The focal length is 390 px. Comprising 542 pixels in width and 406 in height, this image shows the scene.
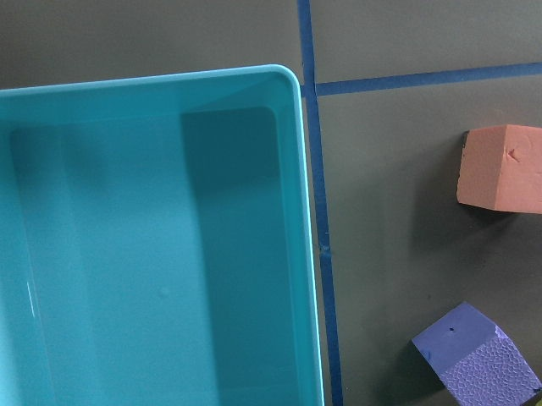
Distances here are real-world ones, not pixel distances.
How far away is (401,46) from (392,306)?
8.69 inches

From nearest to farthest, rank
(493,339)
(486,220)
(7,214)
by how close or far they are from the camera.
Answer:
(493,339)
(7,214)
(486,220)

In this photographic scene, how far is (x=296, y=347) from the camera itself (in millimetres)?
347

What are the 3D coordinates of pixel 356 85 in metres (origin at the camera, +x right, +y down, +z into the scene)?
(0.070, -0.099, 0.322)

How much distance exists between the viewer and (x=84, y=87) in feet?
0.714

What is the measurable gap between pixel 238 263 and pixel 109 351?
5.45 inches

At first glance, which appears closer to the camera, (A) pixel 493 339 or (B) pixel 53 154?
(A) pixel 493 339

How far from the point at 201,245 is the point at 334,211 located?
0.117 metres

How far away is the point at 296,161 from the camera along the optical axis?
0.238 meters

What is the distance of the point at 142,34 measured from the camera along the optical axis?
1.026ft

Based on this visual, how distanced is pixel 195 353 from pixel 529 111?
354 millimetres

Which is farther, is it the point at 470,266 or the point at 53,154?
the point at 470,266

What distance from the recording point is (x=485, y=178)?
29.3 centimetres

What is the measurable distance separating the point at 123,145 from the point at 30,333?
0.180m

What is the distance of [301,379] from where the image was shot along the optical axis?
34.4 centimetres

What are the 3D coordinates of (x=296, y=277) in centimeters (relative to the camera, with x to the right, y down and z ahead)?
(2.0, 5.6, 30.5)

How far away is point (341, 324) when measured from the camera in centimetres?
34.9

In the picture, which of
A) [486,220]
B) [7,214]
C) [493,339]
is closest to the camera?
[493,339]

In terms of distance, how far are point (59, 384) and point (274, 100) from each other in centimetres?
31.0

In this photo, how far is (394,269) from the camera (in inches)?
13.53

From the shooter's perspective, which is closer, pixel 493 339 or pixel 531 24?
pixel 493 339

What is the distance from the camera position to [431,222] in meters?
0.339

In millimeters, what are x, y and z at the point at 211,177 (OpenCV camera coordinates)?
(-50, -23, 328)
